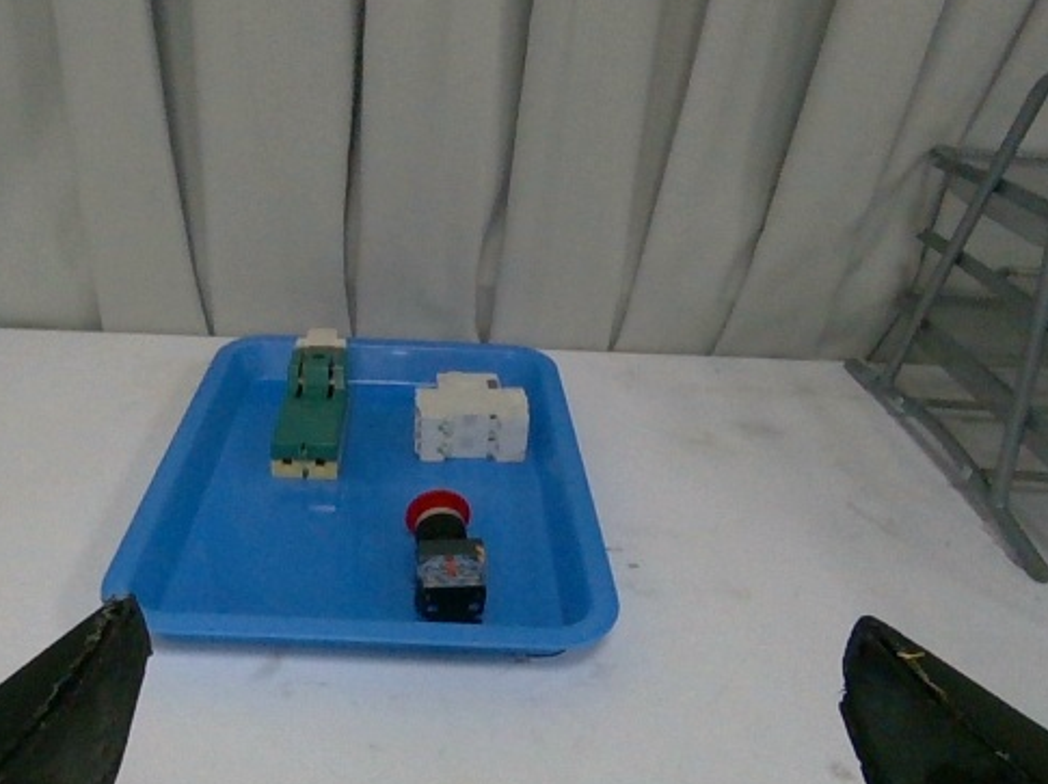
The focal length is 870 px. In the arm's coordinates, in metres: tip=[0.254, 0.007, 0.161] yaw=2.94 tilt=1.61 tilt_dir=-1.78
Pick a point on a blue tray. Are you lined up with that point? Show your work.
Blue tray: at (234, 553)
Spot straight below the gripper: below the picture
Gap right in the picture ≈ -0.097 m
Gap up in the picture ≈ 0.336 m
Picture right, in the arm's axes = (cos(yaw), sin(yaw)) = (cos(2.94), sin(2.94)) = (-0.980, 0.200)
Picture up, in the arm's axes = (-sin(yaw), cos(yaw)) = (-0.200, -0.980)
Move = gap right × picture right + gap up × picture up = -0.097 × (-0.980, 0.200) + 0.336 × (-0.200, -0.980) = (0.028, -0.349) m
New position = tip + move = (0.254, 0.007) + (0.028, -0.349) = (0.282, -0.342) m
Distance to move = √(0.028² + (-0.349)²) = 0.350 m
Lined up (within 0.02 m)? 0.350 ≥ 0.02, so no
